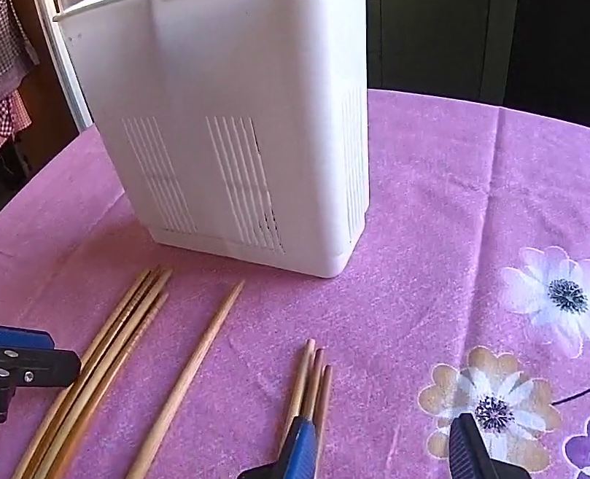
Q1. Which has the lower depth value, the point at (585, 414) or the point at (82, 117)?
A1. The point at (585, 414).

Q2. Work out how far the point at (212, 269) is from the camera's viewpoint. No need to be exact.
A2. ~257 mm.

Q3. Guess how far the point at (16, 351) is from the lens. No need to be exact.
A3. ~178 mm.

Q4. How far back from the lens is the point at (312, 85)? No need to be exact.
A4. ~159 mm.

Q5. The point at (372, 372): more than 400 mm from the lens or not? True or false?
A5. False.

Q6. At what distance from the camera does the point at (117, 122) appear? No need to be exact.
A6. ~212 mm.

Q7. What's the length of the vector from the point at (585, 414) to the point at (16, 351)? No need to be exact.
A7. ~262 mm.

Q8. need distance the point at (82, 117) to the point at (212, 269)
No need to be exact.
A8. ~1164 mm.

